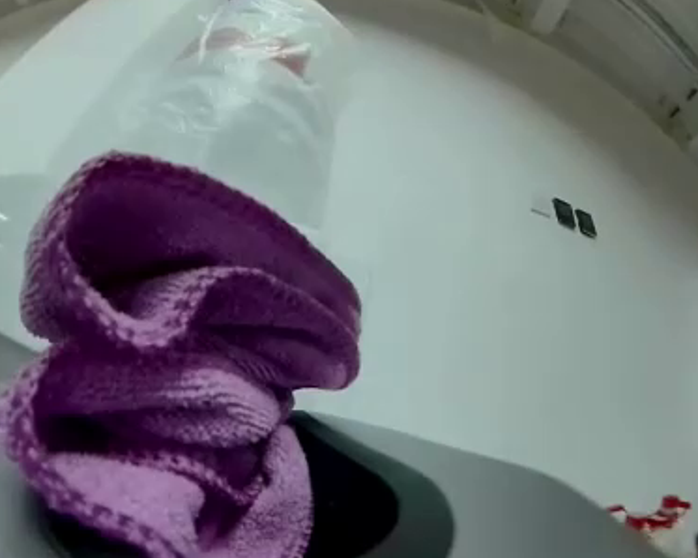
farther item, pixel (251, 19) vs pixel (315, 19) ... Pixel (315, 19).
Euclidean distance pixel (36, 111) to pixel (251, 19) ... 0.553 m.
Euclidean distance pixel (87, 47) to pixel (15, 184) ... 0.500 m.
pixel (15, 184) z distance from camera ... 0.249 m.
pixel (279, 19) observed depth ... 0.247 m.
